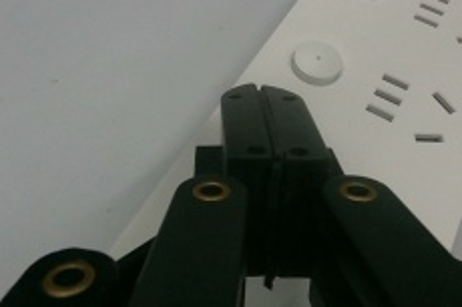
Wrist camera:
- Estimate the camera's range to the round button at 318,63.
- 126 millimeters
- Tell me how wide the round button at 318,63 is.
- 15 millimeters
